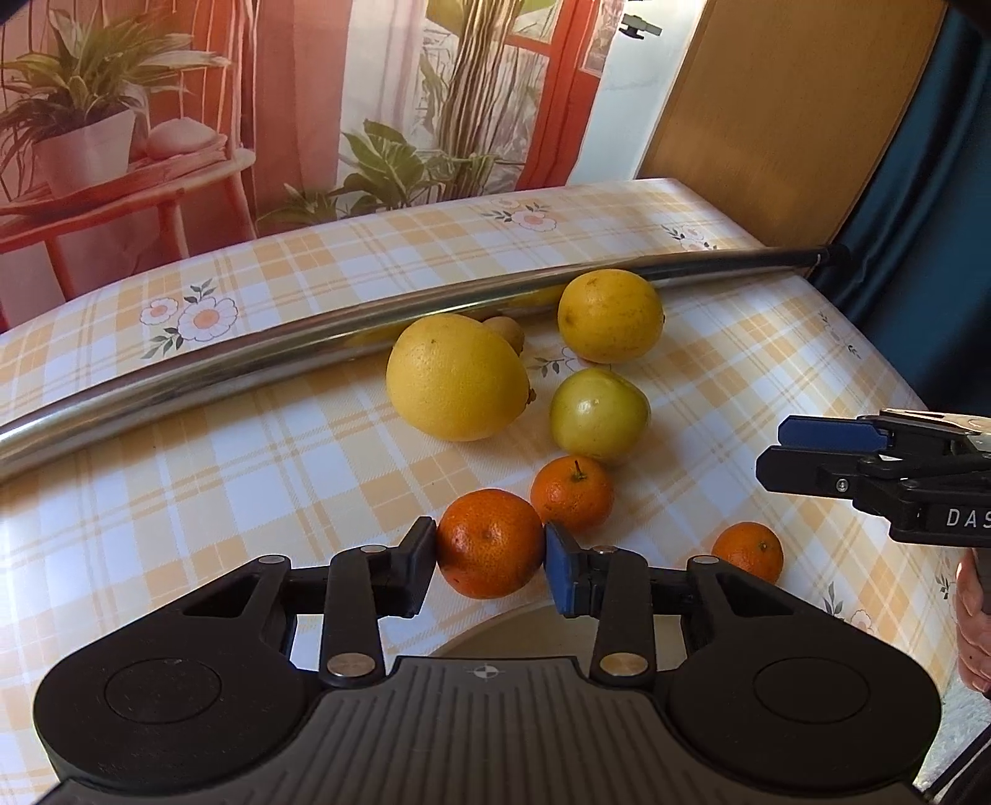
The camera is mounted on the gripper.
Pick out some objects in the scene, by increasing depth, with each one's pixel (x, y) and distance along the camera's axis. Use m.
1. yellow lemon: [451, 377]; 0.184 m
2. metal pipe: [214, 372]; 0.187 m
3. green apple: [598, 413]; 0.198 m
4. yellow lemon: [607, 316]; 0.236 m

